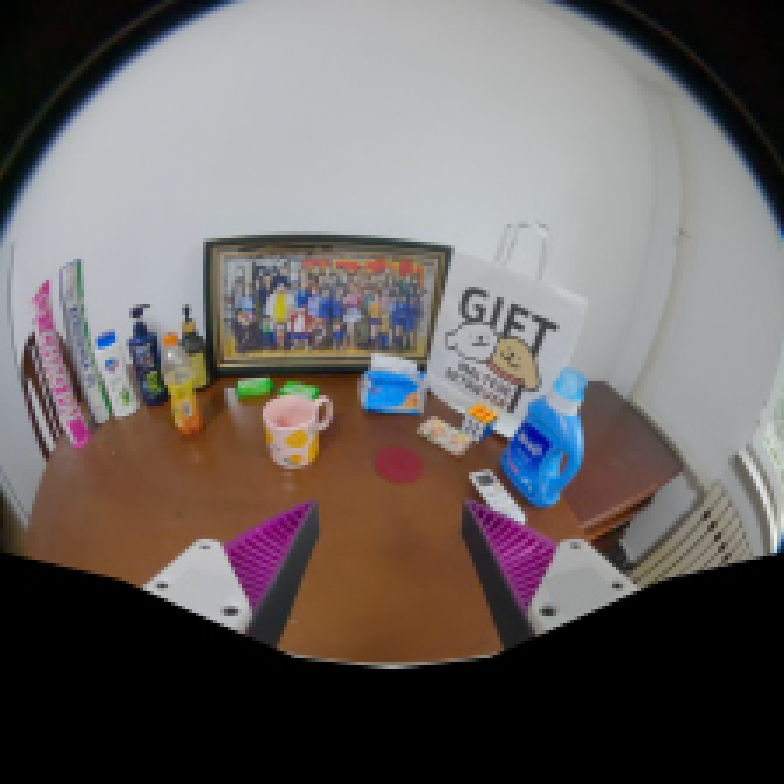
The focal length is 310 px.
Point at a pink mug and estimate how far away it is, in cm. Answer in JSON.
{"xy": [288, 414], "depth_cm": 53.5}
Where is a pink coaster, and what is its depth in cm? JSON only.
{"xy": [397, 463], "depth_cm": 55.9}
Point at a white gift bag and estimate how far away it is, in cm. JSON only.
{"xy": [502, 337], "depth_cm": 59.8}
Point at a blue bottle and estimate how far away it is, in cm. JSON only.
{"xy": [551, 432], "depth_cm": 45.8}
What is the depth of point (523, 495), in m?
0.53
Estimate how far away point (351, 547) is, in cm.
40.0
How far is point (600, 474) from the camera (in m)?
0.71
